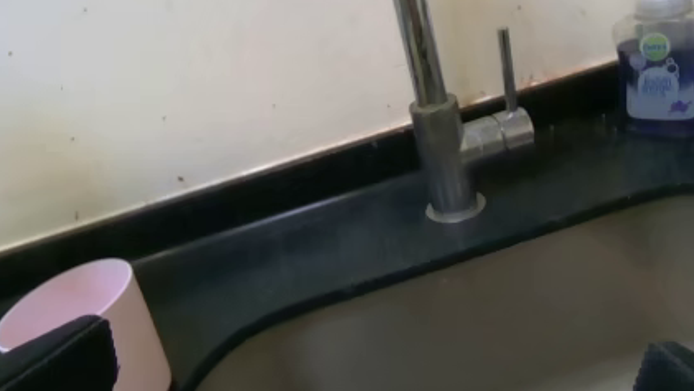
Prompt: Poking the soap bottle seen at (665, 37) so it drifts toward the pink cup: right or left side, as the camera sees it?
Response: right

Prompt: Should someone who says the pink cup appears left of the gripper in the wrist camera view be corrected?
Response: no

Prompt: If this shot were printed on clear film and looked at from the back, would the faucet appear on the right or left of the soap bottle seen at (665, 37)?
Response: right

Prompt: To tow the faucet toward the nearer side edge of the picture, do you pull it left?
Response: no

